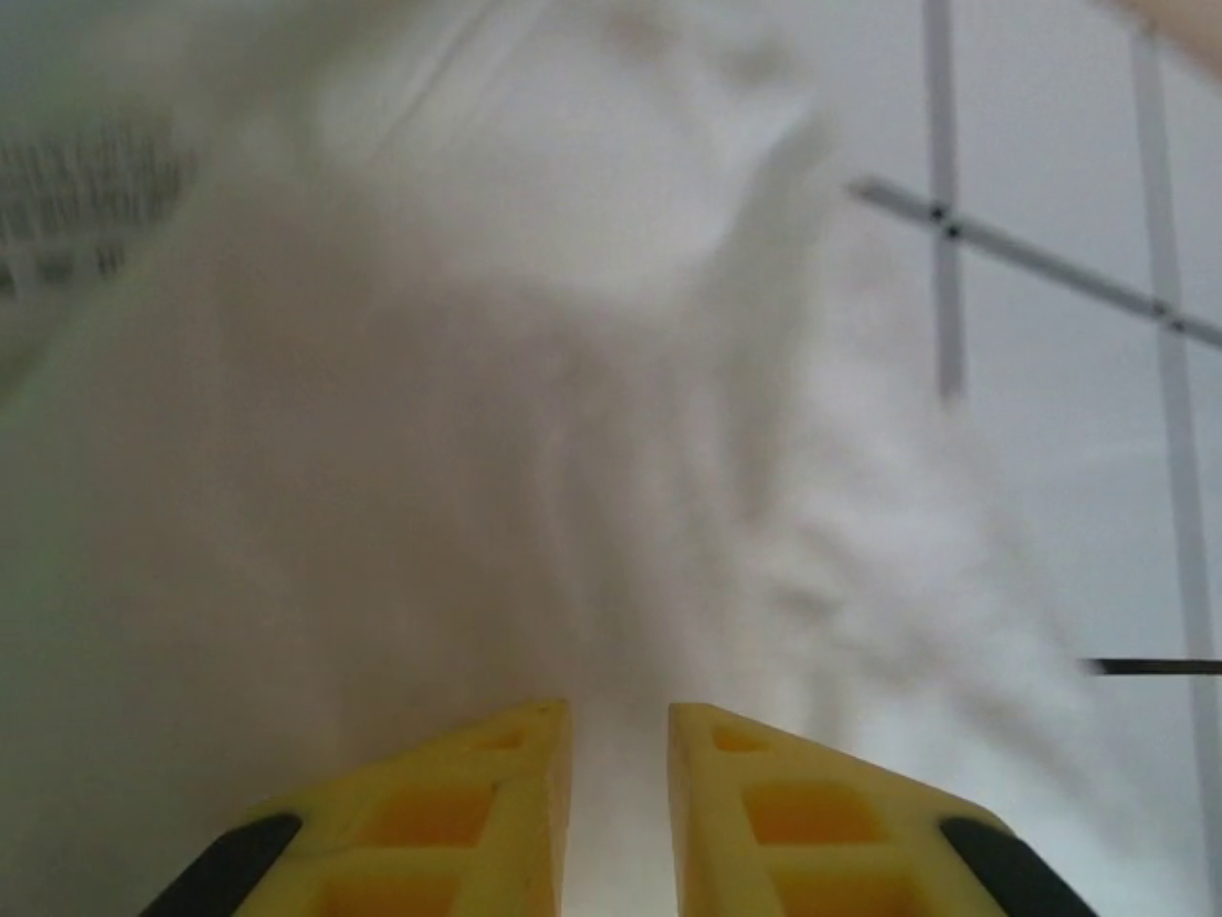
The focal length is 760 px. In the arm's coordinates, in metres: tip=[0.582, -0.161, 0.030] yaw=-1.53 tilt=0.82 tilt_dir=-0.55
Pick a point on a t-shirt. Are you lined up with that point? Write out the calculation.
T-shirt: at (478, 383)
Where the gripper would land if lowered vertically: (545, 718)
Gap right in the picture ≈ -0.013 m
Gap up in the picture ≈ 0.049 m
Picture right, in the arm's axes = (cos(yaw), sin(yaw)) = (cos(-1.53), sin(-1.53)) = (0.041, -0.999)
Picture up, in the arm's axes = (-sin(yaw), cos(yaw)) = (0.999, 0.041)
Move = gap right × picture right + gap up × picture up = -0.013 × (0.041, -0.999) + 0.049 × (0.999, 0.041) = (0.048, 0.015) m
Target = tip + move = (0.582, -0.161) + (0.048, 0.015) = (0.630, -0.146) m
Length of the move = √(0.048² + 0.015²) = 0.050 m
Lined up (within 0.02 m)? 0.050 ≥ 0.02, so no
